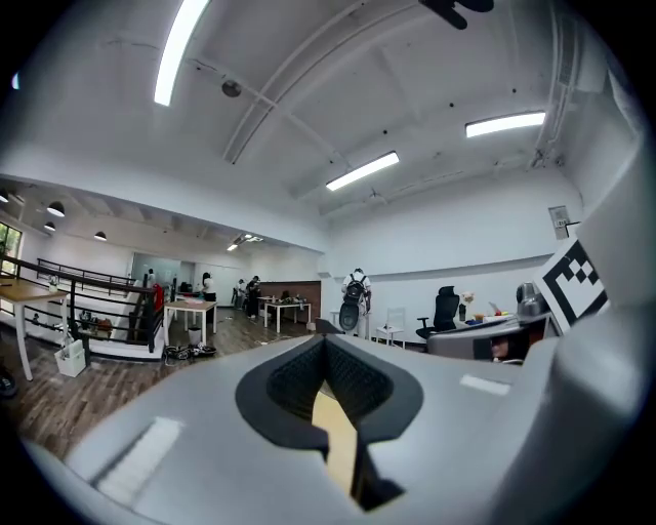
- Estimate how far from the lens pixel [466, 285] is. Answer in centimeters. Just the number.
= 229.3
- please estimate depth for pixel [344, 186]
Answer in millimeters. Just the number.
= 3418
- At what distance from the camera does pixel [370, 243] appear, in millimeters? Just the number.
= 3677
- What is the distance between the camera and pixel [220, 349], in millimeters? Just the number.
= 2318
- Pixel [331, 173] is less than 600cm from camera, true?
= Yes.
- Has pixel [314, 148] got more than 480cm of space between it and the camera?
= No.
